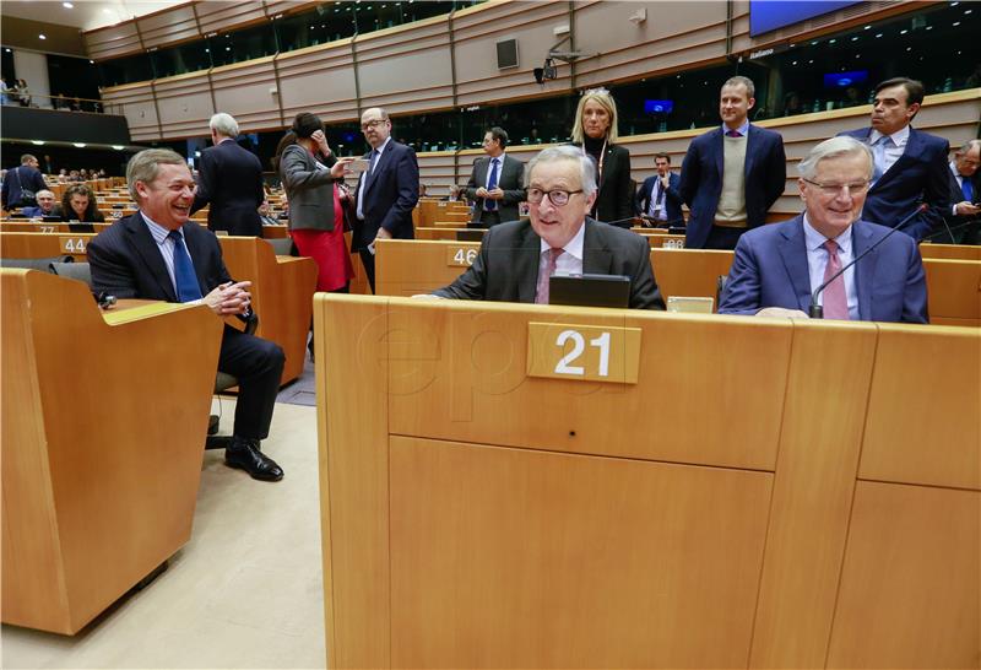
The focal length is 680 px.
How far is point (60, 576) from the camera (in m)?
1.426
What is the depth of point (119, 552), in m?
1.562
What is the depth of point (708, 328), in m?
1.028
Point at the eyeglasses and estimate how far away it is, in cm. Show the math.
Location: (838, 188)
Edge pixels: (805, 180), (866, 188)
Span in pixels = sqrt((866 - 805)^2 + (188 - 180)^2) = 62 px
True span ≈ 14.2 cm
Distance from the camera = focal length * true span / span in pixels = 680 * 14.2 / 62 = 155.7 cm
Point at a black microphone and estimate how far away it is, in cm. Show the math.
Location: (819, 308)
Edge pixels: (807, 311), (925, 203)
Span in pixels = sqrt((925 - 807)^2 + (311 - 203)^2) = 160 px
True span ≈ 31.8 cm
Distance from the camera = focal length * true span / span in pixels = 680 * 31.8 / 160 = 135.2 cm
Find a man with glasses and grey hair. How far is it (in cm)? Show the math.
Location: (556, 239)
Edge pixels: (433, 293), (641, 237)
Span in pixels = sqrt((641 - 433)^2 + (293 - 237)^2) = 215 px
True span ≈ 51.8 cm
Distance from the camera = focal length * true span / span in pixels = 680 * 51.8 / 215 = 163.8 cm
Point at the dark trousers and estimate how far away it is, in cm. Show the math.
Location: (251, 379)
Edge pixels: (247, 334), (259, 438)
Span in pixels = sqrt((259 - 247)^2 + (438 - 334)^2) = 105 px
True span ≈ 33.7 cm
Distance from the camera = focal length * true span / span in pixels = 680 * 33.7 / 105 = 218.2 cm
